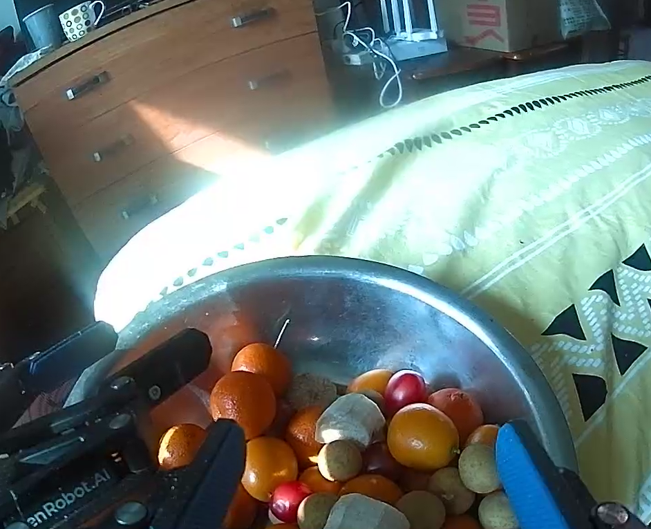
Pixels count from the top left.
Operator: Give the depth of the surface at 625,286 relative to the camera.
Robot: approx. 31.1 centimeters
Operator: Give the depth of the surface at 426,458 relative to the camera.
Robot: approx. 19.3 centimeters
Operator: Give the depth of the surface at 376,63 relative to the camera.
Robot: approx. 115.3 centimeters
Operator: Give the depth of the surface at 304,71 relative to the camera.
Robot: approx. 105.9 centimeters
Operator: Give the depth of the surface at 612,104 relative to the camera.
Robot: approx. 59.0 centimeters
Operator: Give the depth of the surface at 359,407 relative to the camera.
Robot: approx. 21.8 centimeters
